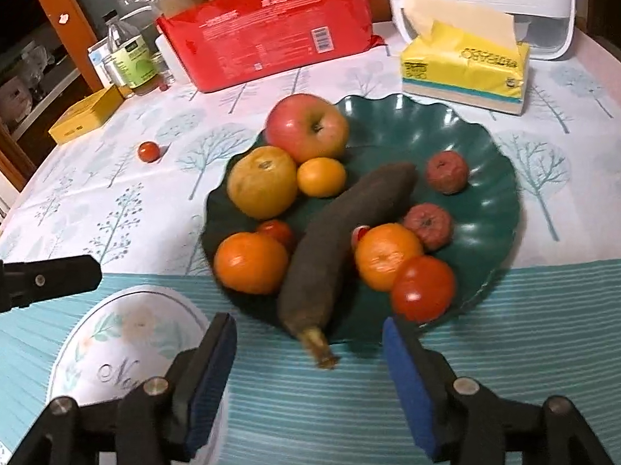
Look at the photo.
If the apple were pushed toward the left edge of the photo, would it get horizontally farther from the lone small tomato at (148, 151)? No
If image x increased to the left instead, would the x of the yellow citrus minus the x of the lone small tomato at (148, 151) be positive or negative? Negative
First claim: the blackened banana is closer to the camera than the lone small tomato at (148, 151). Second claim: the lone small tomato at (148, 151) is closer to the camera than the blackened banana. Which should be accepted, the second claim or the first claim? The first claim
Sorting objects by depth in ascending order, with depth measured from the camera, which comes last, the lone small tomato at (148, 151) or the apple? The lone small tomato
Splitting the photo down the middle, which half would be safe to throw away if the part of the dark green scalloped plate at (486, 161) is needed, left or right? Left
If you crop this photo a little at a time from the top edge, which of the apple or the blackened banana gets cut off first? The apple
